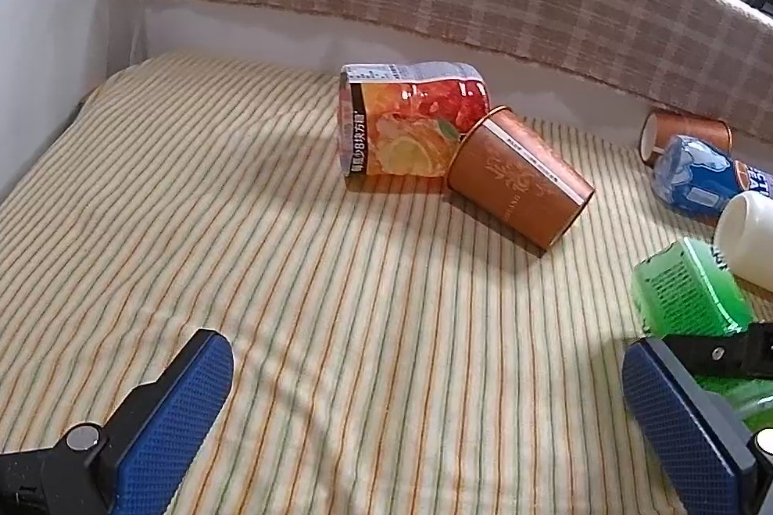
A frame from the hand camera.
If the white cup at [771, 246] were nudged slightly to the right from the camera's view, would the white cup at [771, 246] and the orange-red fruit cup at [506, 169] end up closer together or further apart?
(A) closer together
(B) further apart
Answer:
(B) further apart
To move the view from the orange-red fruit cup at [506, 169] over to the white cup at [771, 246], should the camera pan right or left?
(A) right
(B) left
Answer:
(A) right
